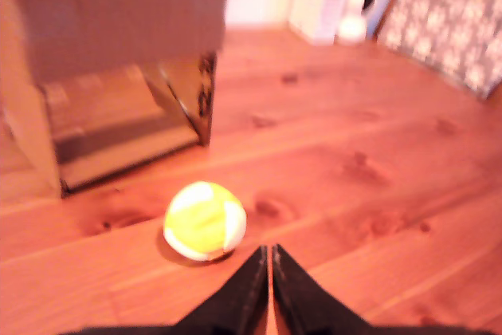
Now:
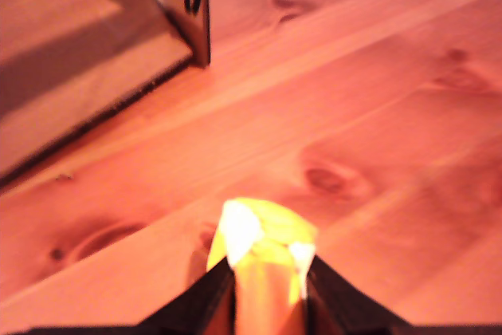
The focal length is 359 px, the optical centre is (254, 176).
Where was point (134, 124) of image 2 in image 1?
[159, 169]
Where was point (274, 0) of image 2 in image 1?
[252, 117]
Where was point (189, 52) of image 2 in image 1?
[197, 137]
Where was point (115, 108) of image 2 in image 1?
[151, 159]
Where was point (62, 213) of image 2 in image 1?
[112, 206]
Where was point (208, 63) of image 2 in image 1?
[207, 144]
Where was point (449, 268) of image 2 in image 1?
[334, 259]
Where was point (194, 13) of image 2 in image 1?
[204, 118]
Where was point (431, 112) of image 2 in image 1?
[338, 183]
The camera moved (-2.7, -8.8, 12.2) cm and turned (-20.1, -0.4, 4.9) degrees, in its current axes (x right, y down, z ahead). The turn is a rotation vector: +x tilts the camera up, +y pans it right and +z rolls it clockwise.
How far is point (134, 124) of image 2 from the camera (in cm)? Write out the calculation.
Same point in image 1: (159, 169)
Lens distortion: small
With the camera's turn undone = (159, 169) rotated by (20.1, 0.4, -4.9) degrees = (149, 46)
Disparity in y = 46 − 124 = -78 px
Pixels from centre = 46 − 176 = -130 px
Depth = (focal length × move down − pixels from centre × move ahead) / disparity = (359 × (-8.8) − (-130) × 12.2) / (-78) = (-3159.2 − (-1586)) / (-78) = -1573.2 / (-78) = 20.2 cm
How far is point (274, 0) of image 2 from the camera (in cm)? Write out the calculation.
Same point in image 1: (252, 117)
Lens distortion: small
With the camera's turn undone = (252, 117) rotated by (20.1, 0.4, -4.9) degrees = (243, -26)
Disparity in x = 243 − 274 = -31 px
Pixels from centre = 243 − 254 = -11 px
Depth = (focal length × move right − pixels from centre × move ahead) / disparity = (359 × (-2.7) − (-11) × 12.2) / (-31) = (-969.3 − (-134.2)) / (-31) = -835.1 / (-31) = 26.9 cm
